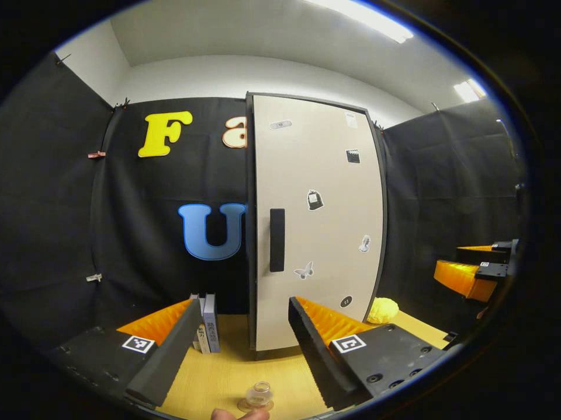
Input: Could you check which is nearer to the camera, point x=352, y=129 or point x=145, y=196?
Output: Point x=352, y=129.
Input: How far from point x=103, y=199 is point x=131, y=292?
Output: 58.3 centimetres.
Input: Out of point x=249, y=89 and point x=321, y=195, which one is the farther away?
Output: Point x=249, y=89.
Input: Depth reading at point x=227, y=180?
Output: 86.0 centimetres.
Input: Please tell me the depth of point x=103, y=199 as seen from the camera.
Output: 60.7 centimetres.
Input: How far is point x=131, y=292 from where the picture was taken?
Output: 65.6 centimetres.
